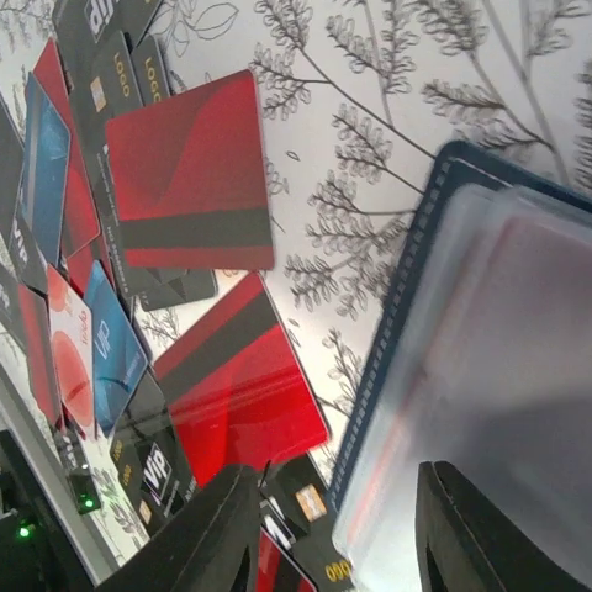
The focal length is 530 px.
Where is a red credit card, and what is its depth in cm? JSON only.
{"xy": [242, 406], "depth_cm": 17.2}
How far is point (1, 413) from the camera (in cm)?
42.7
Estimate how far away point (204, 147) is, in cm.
15.8
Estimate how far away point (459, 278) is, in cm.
10.0
